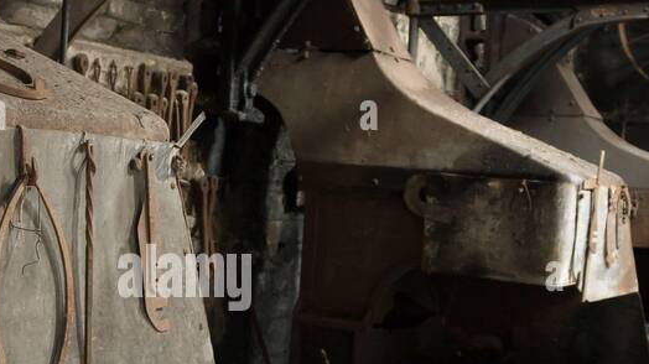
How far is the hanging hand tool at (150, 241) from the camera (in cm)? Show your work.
Edge pixels: (141, 150), (156, 332)
Physical size across the line of sight: about 36.6 cm
Size in pixels = sqrt((156 - 141)^2 + (332 - 150)^2) = 183 px
Focal length: about 1150 px
Depth = focal length * physical size / size in pixels = 1150 * 36.6 / 183 = 230.0 cm
